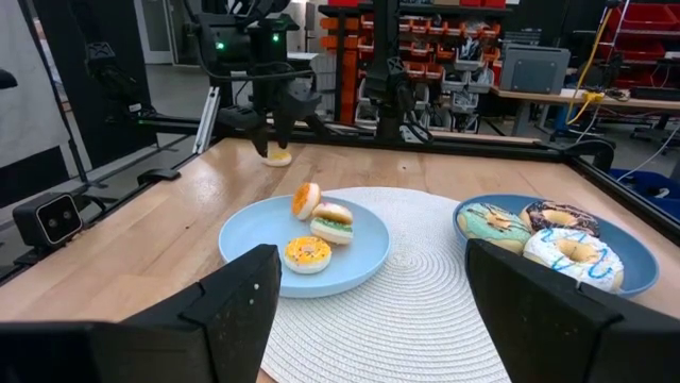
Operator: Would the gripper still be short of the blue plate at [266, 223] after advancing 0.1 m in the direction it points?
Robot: Yep.
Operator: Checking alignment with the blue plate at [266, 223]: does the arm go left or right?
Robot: Hmm, left.
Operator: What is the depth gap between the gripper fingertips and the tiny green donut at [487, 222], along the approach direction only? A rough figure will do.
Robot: Looks like 0.24 m.
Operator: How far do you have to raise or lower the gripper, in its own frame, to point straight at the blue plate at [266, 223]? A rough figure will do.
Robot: It's 0.12 m down in the gripper's frame.
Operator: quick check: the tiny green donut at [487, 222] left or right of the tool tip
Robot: Hmm, right.
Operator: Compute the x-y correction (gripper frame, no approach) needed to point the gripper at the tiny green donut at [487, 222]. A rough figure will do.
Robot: It's 0.15 m right and 0.10 m down.
